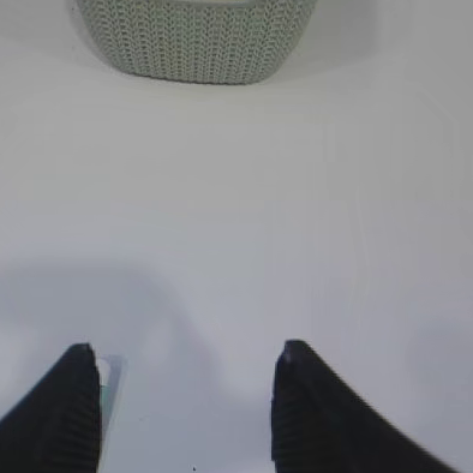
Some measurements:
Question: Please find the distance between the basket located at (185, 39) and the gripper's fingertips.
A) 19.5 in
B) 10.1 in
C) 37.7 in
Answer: B

